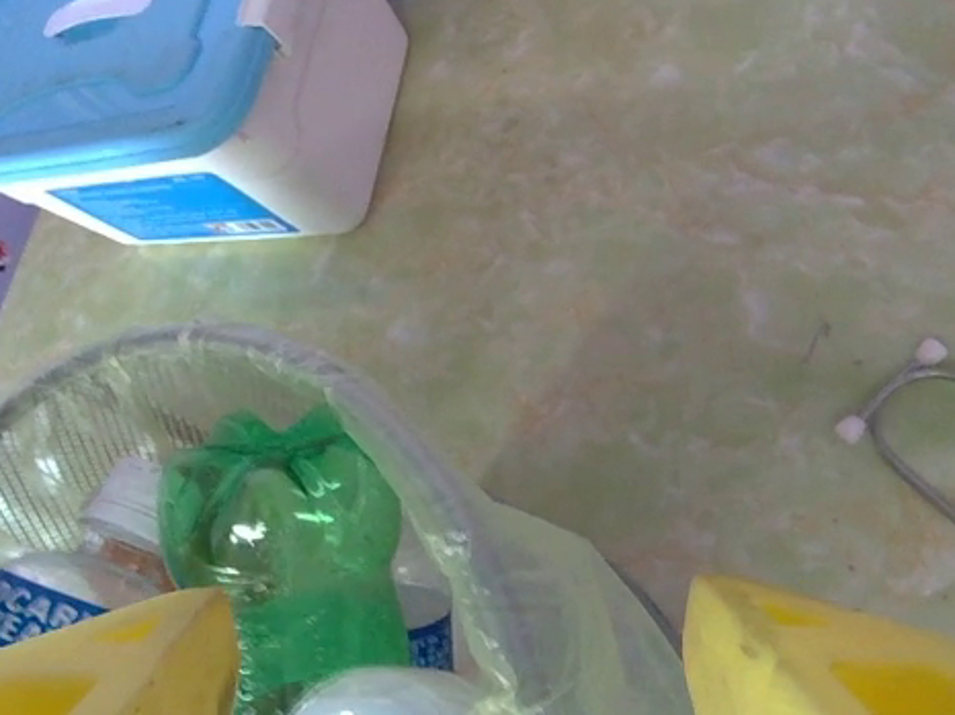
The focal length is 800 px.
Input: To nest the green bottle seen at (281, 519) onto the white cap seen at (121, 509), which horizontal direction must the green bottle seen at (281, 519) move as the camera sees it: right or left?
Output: left
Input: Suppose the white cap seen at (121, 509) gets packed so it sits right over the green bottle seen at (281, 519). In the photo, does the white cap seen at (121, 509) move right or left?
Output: right
